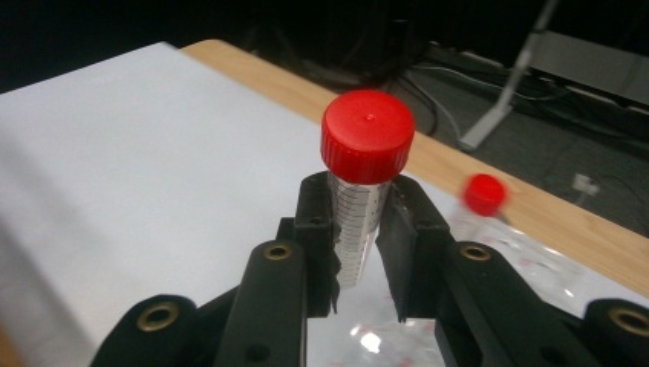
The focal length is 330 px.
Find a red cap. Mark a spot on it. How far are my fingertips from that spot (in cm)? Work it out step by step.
Where the fingertips would meet: pixel (350, 202), depth ≈ 11.2 cm
Red cap: pixel (368, 121), depth ≈ 6.6 cm
Forward = object depth - fingertip depth = 6.6 - 11.2 = -4.6 cm
Right of the fingertips ≈ 0.0 cm
Down from the fingertips ≈ -1.9 cm
Distance = sqrt(forward^2 + right^2 + down^2) = sqrt((-4.6)^2 + 0.0^2 + (-1.9)^2) = 5.0 cm
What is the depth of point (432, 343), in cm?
22.8
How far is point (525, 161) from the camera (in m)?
1.366
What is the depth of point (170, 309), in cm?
5.8
